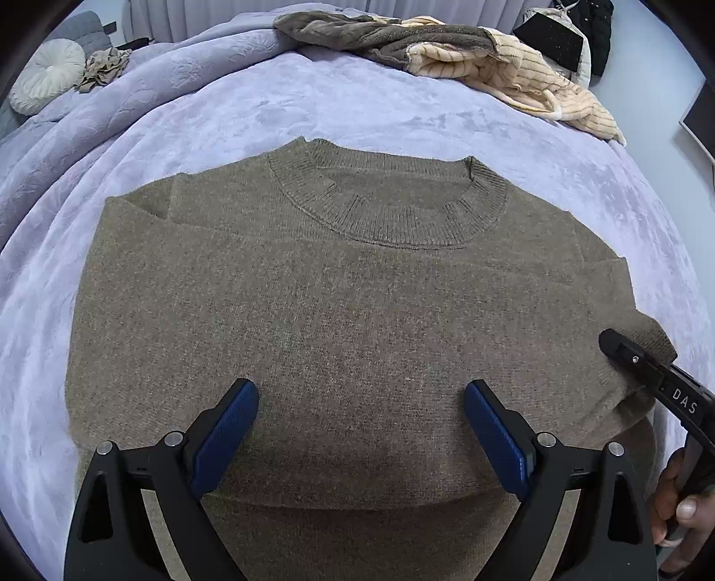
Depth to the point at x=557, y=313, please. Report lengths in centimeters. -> approx. 14.4 cm
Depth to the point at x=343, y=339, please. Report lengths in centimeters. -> approx. 12.9 cm
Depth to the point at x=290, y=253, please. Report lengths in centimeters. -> approx. 14.1 cm
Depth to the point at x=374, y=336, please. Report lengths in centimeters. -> approx. 13.1 cm
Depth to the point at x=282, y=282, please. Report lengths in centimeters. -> approx. 13.5 cm
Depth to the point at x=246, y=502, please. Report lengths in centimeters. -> approx. 9.0 cm
